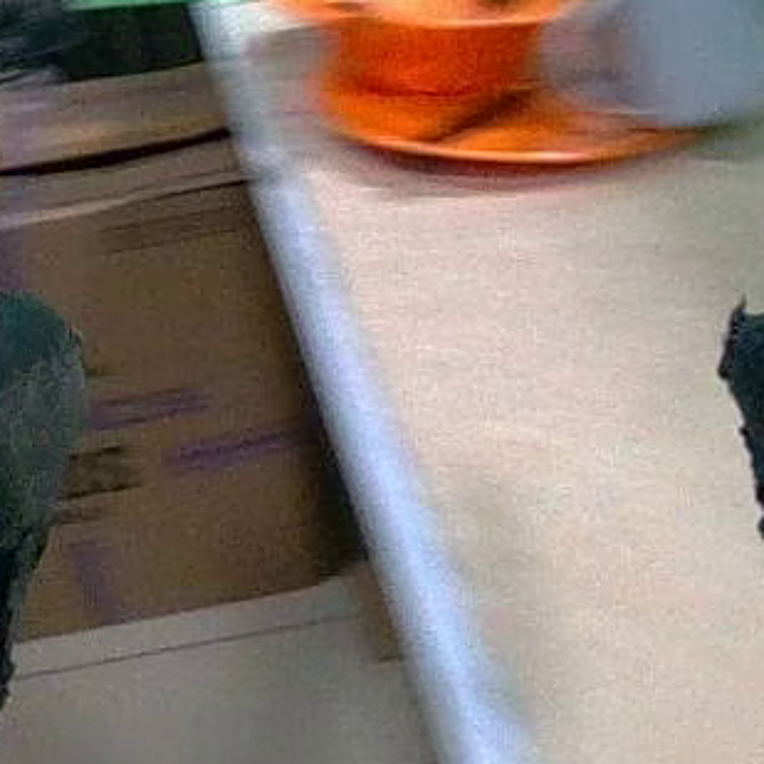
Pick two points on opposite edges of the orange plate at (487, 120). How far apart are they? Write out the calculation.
Physical size: about 16.5 cm
Opposite edges: (320, 104), (692, 140)
Size in the image = sqrt((692 - 320)^2 + (140 - 104)^2) = 374 px
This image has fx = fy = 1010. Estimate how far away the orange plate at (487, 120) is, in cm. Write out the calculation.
Depth = focal length * physical size / size in the image = 1010 * 16.5 / 374 = 44.6 cm
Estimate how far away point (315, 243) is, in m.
0.379
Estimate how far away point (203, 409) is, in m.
0.894
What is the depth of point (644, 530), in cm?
24.0
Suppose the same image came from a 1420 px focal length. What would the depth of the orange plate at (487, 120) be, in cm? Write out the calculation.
Depth = focal length * physical size / size in the image = 1420 * 16.5 / 374 = 62.6 cm
